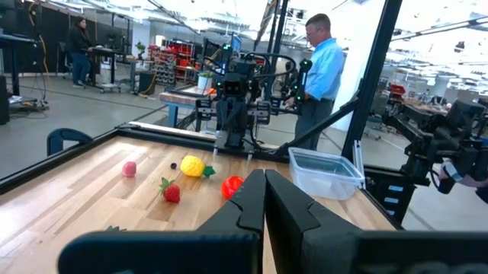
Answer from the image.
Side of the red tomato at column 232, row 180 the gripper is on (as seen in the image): right
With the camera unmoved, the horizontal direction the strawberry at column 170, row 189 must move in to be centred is right.
